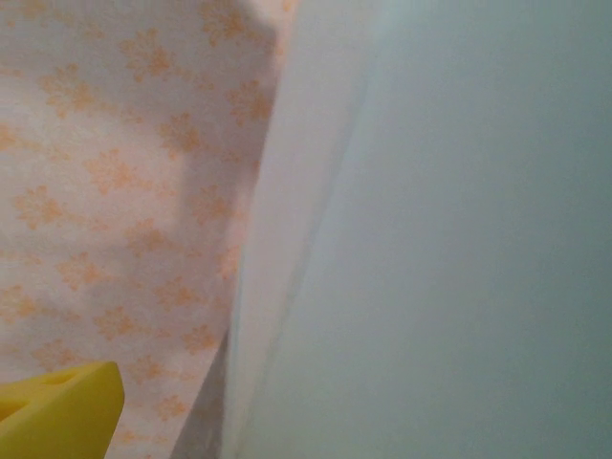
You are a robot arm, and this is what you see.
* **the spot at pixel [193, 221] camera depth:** 507 millimeters
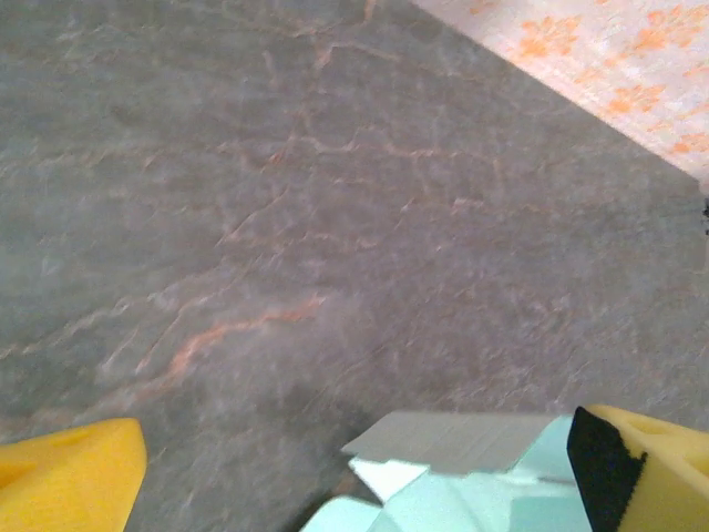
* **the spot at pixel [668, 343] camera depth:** 473 millimeters
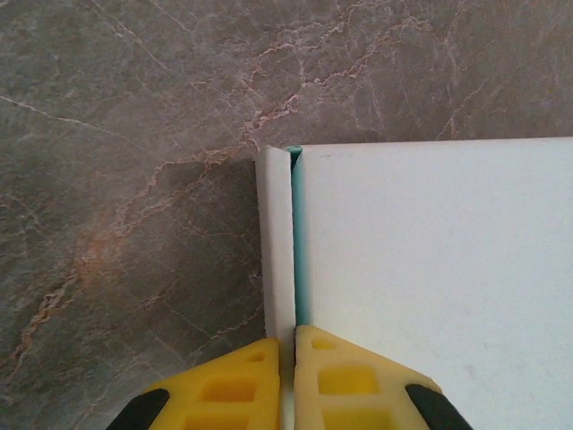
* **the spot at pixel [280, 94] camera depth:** 131 millimeters
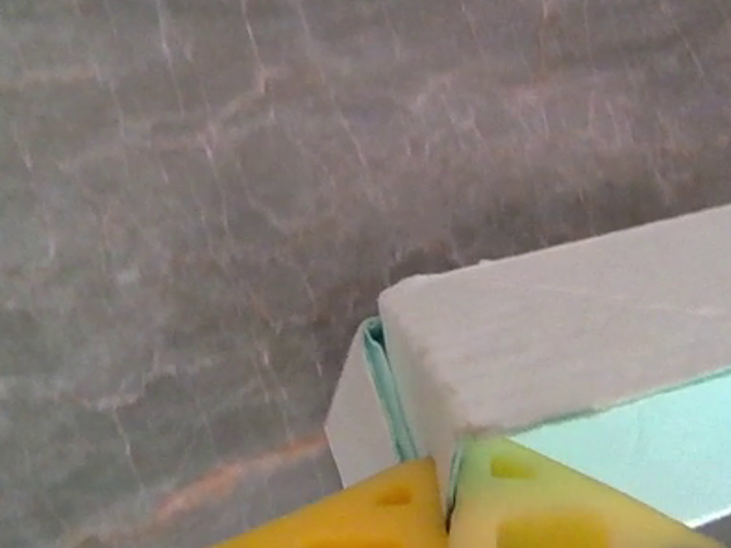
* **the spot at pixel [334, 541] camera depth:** 72 millimeters
